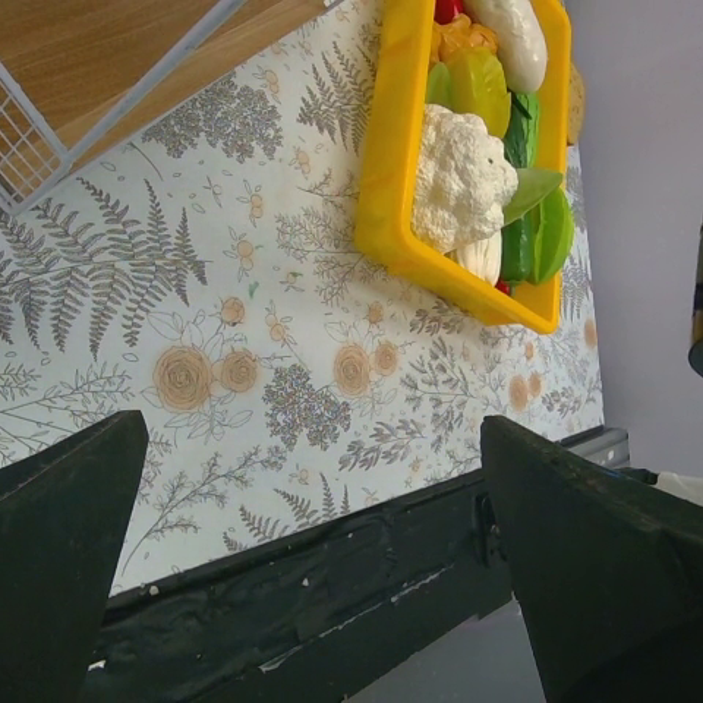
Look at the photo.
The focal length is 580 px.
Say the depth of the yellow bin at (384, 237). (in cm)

approximately 41.9 cm

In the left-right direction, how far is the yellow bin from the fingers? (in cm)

right by 4.9 cm

